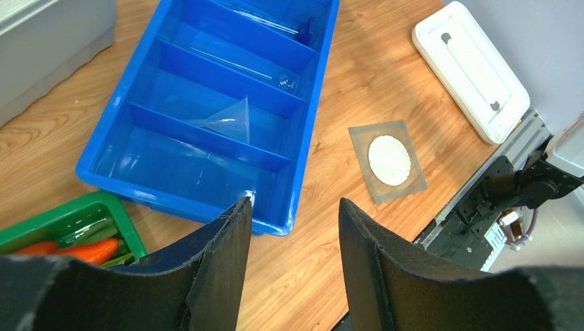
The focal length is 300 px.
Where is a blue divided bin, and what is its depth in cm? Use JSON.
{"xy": [226, 51], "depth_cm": 41.6}
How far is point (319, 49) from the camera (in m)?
0.387
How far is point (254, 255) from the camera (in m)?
0.364
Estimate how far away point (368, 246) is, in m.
0.089
